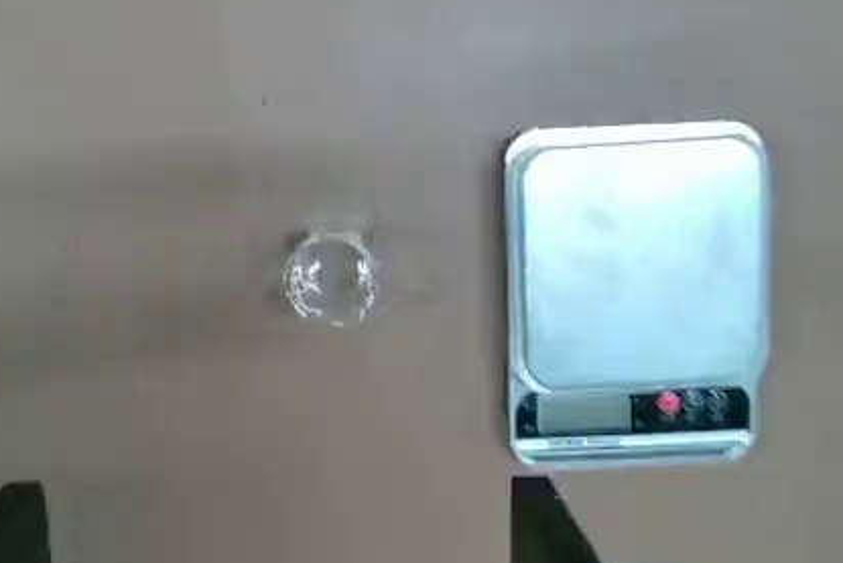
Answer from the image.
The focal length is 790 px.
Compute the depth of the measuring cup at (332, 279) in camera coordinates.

Close to 47.9 cm.

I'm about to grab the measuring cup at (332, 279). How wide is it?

roughly 5.7 cm

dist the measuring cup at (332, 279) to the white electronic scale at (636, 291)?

Around 17.6 cm, point to point.

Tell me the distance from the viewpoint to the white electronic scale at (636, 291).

44.2 cm from the camera.

